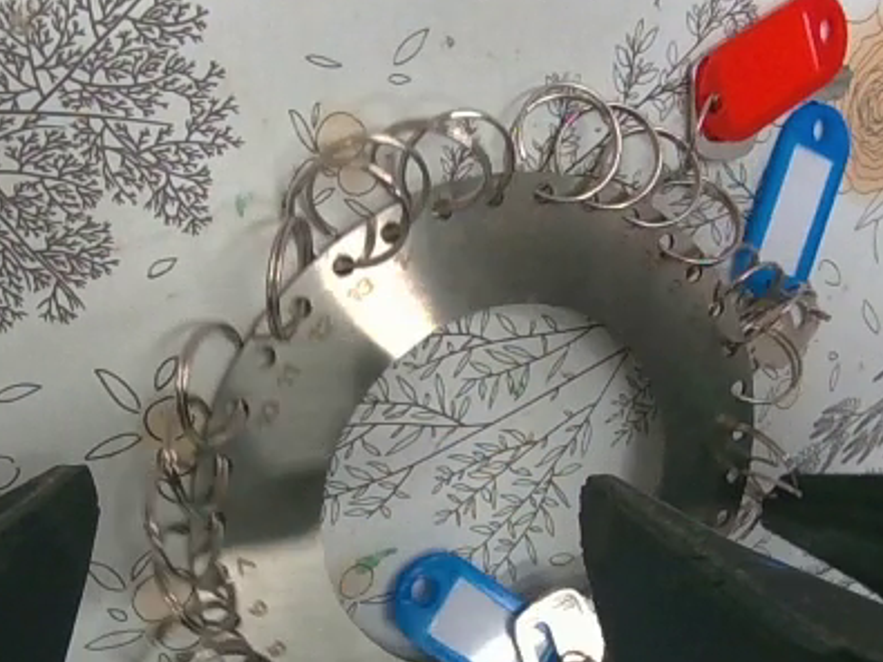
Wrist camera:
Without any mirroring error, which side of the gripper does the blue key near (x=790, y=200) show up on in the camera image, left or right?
right
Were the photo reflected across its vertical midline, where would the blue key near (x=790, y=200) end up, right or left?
left
